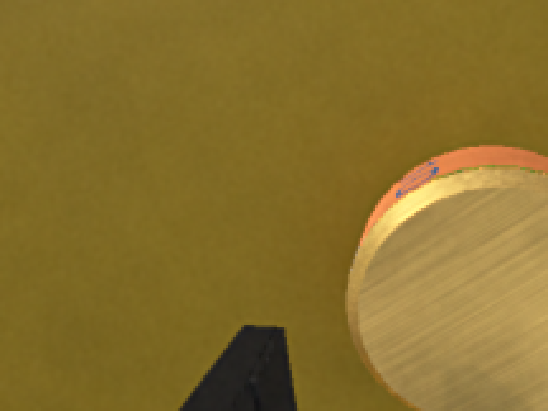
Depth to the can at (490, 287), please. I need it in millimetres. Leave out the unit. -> 150
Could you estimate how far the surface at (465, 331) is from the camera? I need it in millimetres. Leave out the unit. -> 157
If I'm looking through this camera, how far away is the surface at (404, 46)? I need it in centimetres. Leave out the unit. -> 17.1
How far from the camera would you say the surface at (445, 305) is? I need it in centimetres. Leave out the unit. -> 15.6
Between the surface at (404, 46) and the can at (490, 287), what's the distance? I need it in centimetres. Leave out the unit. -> 7.6
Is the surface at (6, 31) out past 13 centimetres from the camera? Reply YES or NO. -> YES
